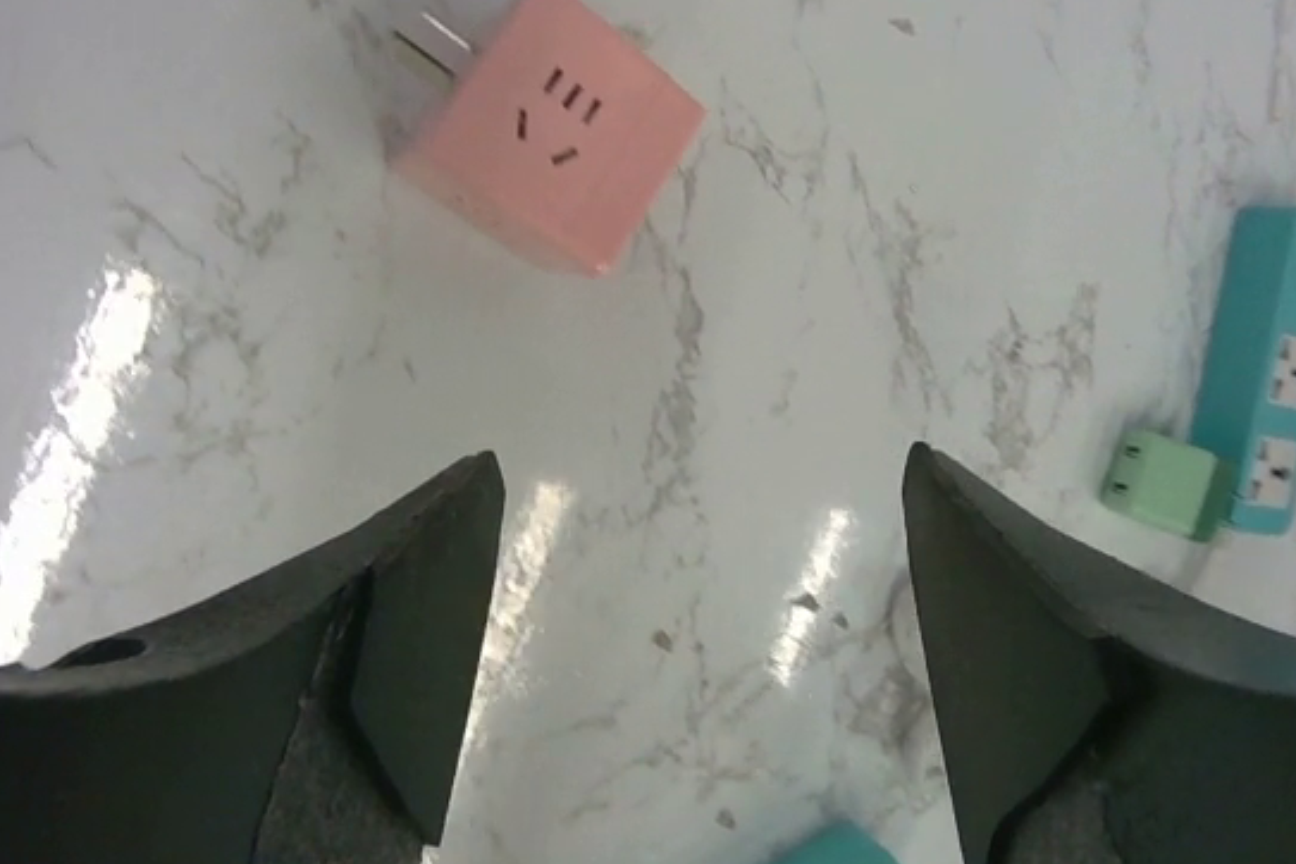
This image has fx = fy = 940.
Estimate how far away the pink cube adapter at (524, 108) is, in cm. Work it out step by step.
Real span ≈ 8.0 cm
Edges: (409, 32), (654, 195)
Span in pixels = √((654 - 409)² + (195 - 32)²) = 294 px
Depth = focal length · real span / span in pixels = 940 · 8.0 / 294 = 25.6 cm
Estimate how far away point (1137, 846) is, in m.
0.07
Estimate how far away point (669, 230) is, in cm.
32.7
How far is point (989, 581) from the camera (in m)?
0.10
